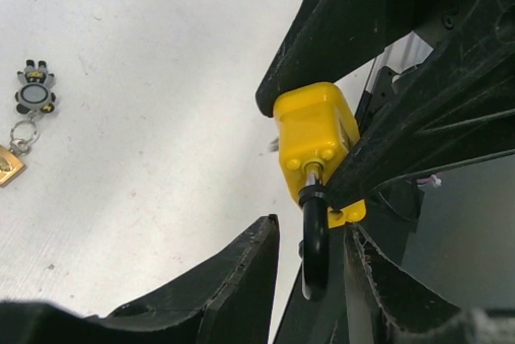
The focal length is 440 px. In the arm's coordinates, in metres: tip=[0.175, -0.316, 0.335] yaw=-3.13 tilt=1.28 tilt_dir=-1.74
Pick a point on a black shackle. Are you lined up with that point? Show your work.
Black shackle: pixel (312, 259)
Spot straight below the gripper: (308, 227)
Gap right in the image ≈ -0.005 m
Gap up in the image ≈ -0.013 m
Image right, in the arm's axes = (cos(yaw), sin(yaw)) = (cos(-3.13), sin(-3.13)) = (-1.000, -0.012)
Image up, in the arm's axes = (-sin(yaw), cos(yaw)) = (0.012, -1.000)
Move = gap right × image right + gap up × image up = -0.005 × (-1.000, -0.012) + (-0.013) × (0.012, -1.000) = (0.005, 0.013) m
New position = tip + move = (0.175, -0.316) + (0.005, 0.013) = (0.180, -0.303) m
Length of the move = √(0.005² + 0.013²) = 0.014 m
Lined up (within 0.02 m)? 0.014 < 0.02, so yes
